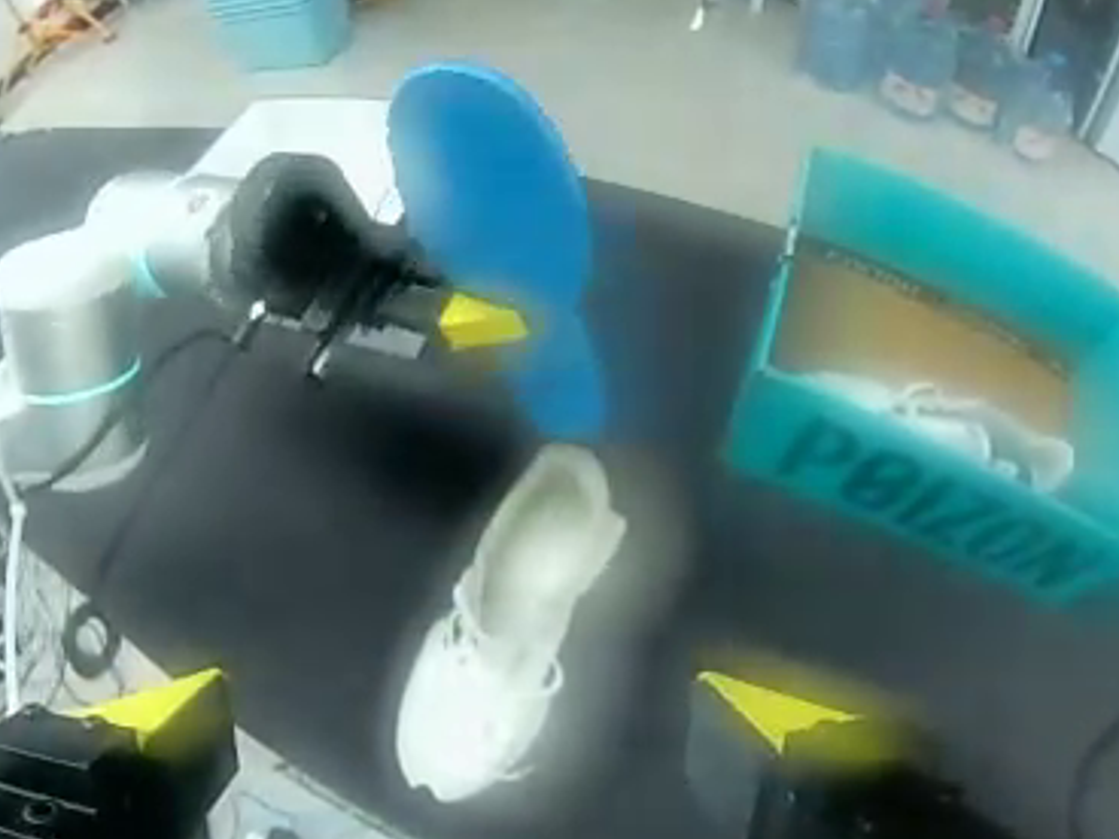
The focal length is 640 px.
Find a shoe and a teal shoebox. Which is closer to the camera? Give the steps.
Shoe: at (485, 679), depth ≈ 42.0 cm
Teal shoebox: at (904, 290), depth ≈ 57.1 cm
Comparison: 42.0 < 57.1
Closer to the camera: shoe
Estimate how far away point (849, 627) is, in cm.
46.3
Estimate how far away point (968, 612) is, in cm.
44.0
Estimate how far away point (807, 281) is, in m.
0.60
